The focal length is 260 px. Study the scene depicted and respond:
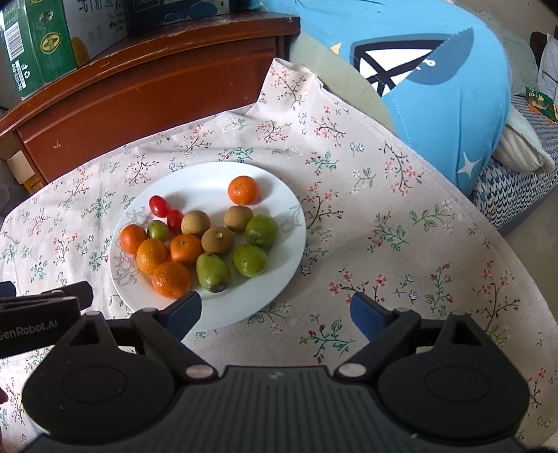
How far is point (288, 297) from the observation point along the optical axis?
220 mm

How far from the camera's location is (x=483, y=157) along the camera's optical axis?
0.16 meters

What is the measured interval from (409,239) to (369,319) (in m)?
0.16

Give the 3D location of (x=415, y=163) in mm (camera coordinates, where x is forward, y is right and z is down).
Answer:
(202, 125, -63)

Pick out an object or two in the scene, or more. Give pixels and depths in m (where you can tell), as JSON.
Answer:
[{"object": "large blue plush cushion", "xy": [436, 87], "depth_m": 0.150}, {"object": "floral tablecloth", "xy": [401, 244], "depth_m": 0.243}, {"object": "dark red-brown wooden cabinet", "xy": [150, 91], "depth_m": 0.298}, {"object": "green cardboard carton", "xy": [35, 49]}, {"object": "oval green fruit", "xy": [212, 272], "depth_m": 0.205}, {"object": "round white plate", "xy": [279, 195], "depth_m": 0.275}]

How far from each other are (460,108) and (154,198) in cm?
30.5

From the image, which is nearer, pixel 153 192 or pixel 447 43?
pixel 447 43

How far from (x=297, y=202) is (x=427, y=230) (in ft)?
0.44

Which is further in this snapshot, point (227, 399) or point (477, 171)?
point (477, 171)

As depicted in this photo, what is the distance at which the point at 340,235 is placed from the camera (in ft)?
0.83

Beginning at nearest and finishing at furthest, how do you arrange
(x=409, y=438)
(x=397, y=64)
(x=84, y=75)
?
1. (x=409, y=438)
2. (x=397, y=64)
3. (x=84, y=75)

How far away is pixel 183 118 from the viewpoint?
1.178ft

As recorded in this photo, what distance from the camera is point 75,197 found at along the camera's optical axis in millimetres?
305

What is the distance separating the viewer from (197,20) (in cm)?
33.8

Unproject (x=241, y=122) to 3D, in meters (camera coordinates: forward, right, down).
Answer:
(0.363, -0.051, -0.169)

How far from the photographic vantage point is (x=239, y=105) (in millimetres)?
378

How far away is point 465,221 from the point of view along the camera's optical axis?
0.599ft

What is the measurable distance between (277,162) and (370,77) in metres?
0.15
